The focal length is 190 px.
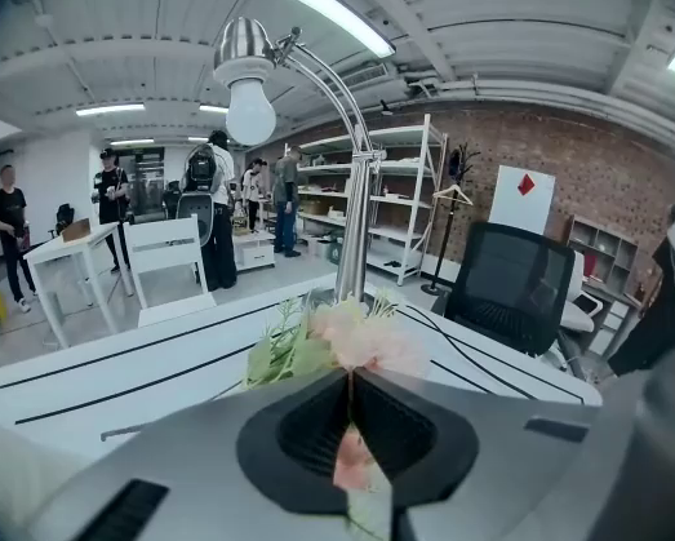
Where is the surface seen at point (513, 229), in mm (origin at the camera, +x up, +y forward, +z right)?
(179, 653, 756)

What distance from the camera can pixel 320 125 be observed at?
11.477 feet

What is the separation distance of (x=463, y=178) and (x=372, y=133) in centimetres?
130.1

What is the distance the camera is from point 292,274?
7.990 feet

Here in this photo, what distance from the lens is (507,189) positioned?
1325 mm

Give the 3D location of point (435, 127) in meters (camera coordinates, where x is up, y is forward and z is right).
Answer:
(1.956, 2.102, 1.315)

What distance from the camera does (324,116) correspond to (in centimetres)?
337.6

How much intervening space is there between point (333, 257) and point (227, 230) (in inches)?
63.92

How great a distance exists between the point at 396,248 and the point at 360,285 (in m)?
2.906

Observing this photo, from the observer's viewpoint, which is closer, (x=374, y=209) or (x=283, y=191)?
(x=283, y=191)

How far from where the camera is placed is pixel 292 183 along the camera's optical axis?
2.588 meters

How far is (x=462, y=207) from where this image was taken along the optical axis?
2147 mm

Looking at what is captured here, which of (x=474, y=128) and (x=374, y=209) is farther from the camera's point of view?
(x=374, y=209)

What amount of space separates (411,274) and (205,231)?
2.592 m

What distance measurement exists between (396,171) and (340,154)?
55.58 inches

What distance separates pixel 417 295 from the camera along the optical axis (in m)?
2.259

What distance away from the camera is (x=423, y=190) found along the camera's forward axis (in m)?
2.441

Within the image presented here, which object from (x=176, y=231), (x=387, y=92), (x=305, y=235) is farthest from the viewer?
(x=305, y=235)

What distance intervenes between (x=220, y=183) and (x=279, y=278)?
1.224 meters

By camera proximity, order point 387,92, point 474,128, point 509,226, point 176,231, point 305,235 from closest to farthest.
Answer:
1. point 509,226
2. point 176,231
3. point 474,128
4. point 387,92
5. point 305,235

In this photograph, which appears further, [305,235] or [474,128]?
[305,235]

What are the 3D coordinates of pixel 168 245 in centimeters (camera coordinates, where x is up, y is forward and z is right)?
(12.1, 79.9, -84.4)

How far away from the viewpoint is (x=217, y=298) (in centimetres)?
172.3
